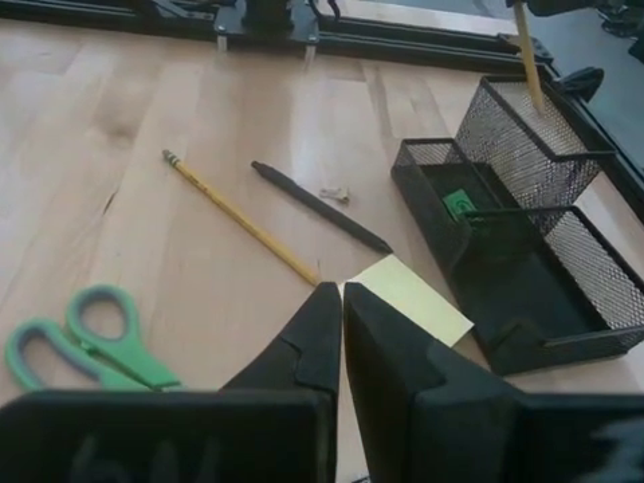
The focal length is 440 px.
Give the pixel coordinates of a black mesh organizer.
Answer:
(540, 242)

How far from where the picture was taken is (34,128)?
373 millimetres

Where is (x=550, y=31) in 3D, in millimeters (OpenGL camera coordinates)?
(1567, 1443, -3060)

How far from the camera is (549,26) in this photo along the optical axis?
3112 mm

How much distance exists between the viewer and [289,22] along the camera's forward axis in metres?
0.526

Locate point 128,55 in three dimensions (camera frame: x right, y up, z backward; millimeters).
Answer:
(-220, 210, -476)

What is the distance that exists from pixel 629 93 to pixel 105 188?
10.203ft

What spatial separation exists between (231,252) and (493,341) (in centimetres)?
19.1

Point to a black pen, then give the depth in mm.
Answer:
[318,205], 363 mm

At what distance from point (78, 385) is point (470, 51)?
1.921ft

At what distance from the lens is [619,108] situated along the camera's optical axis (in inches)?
97.02

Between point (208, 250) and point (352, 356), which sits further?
point (208, 250)

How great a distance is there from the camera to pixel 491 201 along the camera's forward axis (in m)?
0.382

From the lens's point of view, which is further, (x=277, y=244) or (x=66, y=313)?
(x=277, y=244)

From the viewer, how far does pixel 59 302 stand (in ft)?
0.883

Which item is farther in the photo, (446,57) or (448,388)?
(446,57)

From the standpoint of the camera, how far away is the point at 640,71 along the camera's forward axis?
2844 mm

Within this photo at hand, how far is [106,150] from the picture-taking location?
1.213 feet

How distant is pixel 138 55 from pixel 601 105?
2683 mm
